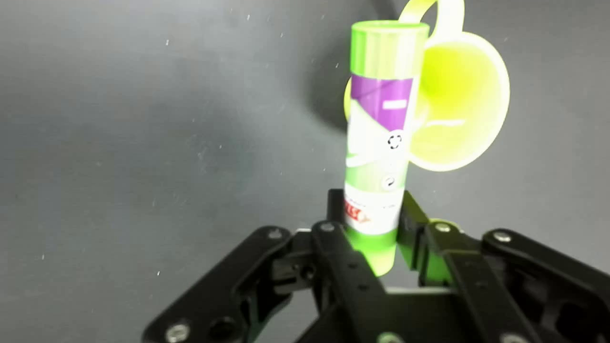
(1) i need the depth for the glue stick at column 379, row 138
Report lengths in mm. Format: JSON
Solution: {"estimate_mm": 136}
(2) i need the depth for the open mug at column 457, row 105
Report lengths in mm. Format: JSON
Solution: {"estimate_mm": 273}
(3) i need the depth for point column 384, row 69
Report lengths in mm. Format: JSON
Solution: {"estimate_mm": 125}
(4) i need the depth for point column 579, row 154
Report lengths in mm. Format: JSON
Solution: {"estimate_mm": 381}
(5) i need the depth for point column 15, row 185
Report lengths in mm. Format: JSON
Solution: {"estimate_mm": 269}
